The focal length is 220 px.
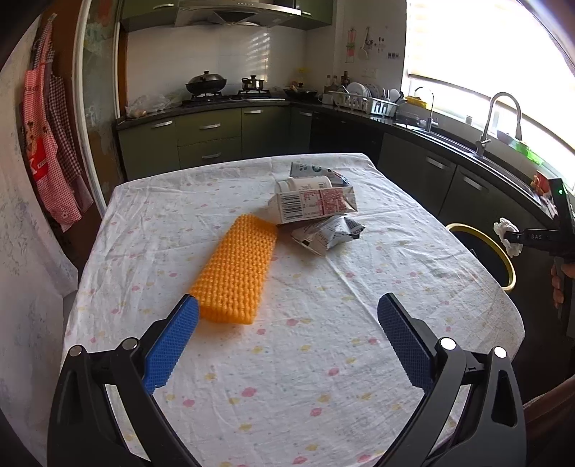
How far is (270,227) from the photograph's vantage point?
273 mm

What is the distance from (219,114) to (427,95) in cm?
143.5

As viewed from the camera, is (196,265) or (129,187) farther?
(129,187)

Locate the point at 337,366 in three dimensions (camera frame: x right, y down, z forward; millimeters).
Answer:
(44, 109, 160)

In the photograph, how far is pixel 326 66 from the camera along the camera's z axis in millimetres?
1543

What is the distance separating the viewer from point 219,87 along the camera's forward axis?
1.34 meters

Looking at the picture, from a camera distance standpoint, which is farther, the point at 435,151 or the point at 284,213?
the point at 435,151

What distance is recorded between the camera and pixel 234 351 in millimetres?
167

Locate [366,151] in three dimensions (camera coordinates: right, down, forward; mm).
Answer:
(427, -446, 1045)

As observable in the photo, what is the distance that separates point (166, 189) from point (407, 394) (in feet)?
1.54

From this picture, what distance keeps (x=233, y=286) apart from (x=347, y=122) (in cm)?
119.8

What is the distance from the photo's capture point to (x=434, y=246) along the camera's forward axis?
0.29 meters

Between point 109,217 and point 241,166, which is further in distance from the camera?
point 241,166

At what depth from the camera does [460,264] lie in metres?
0.26

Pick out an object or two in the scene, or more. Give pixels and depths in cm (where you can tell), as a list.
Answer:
- stove (216, 97): 139.5 cm
- bin (501, 252)
- towel (502, 227)
- orange foam net (237, 266)
- flattened carton (316, 205): 27.3 cm
- table (252, 377): 15.0 cm

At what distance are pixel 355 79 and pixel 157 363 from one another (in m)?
2.03

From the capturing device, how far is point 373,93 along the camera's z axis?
1335 millimetres

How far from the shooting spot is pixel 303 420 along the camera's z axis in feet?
0.40
